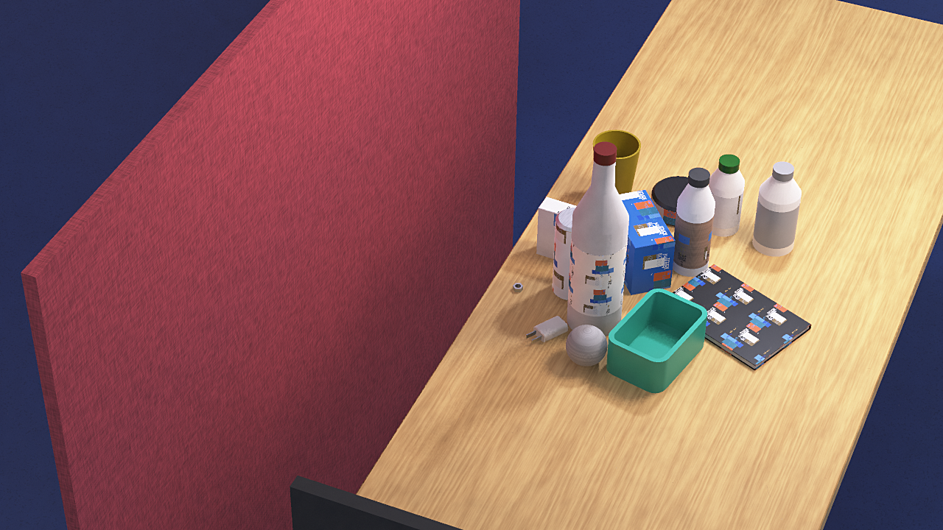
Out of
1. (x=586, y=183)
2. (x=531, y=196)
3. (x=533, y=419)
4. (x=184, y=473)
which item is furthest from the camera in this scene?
(x=531, y=196)

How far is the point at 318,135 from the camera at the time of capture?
2976 millimetres

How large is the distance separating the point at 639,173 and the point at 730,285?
0.292 metres

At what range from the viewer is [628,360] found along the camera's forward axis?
2.682 metres

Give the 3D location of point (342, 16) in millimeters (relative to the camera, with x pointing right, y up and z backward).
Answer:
(-190, 365, -2939)

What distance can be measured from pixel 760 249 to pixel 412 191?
74.4 cm

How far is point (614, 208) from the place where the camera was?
2647 mm

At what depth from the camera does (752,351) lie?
2.742m

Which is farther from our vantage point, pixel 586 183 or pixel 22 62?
pixel 22 62

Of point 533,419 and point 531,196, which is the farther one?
point 531,196

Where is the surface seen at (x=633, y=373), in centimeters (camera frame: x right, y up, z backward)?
(21.7, -14.6, -269.2)

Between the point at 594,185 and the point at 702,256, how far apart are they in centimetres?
29.1

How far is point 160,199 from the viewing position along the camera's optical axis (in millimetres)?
2546

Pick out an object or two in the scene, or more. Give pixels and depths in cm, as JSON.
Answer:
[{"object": "bottle", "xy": [598, 249], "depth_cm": 266.9}, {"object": "box", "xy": [647, 246], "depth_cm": 278.8}]

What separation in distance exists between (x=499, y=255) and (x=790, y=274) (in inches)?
47.84

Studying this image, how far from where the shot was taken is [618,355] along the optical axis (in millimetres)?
2689

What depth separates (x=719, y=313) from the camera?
280.1 centimetres

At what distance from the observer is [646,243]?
279.1cm
